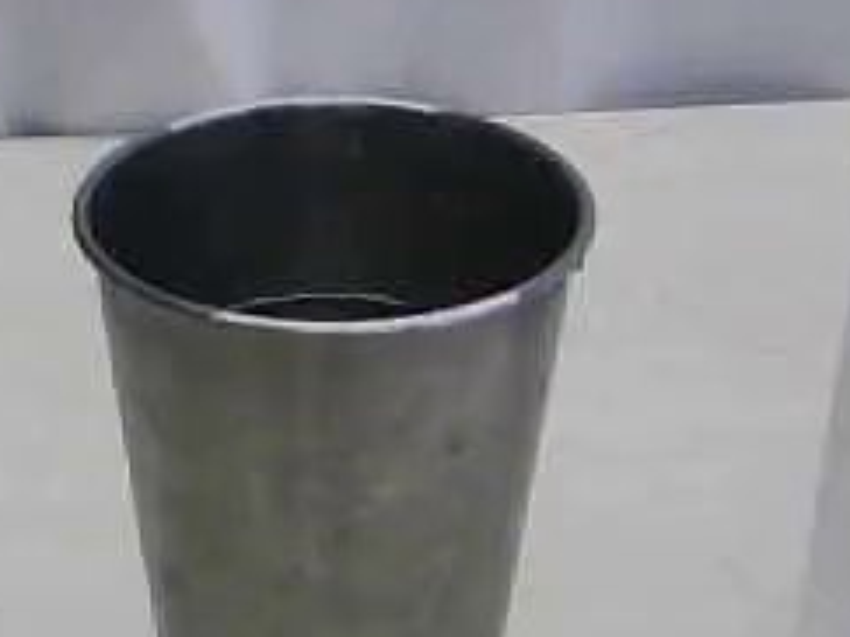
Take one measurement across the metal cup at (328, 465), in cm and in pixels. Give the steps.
Real span ≈ 7.4 cm
Endpoints: (124, 422), (527, 508)
Apparent span = sqrt((527 - 124)^2 + (508 - 422)^2) = 412 px
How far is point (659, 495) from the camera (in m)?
0.47
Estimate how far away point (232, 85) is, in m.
0.67
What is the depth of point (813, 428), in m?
0.49
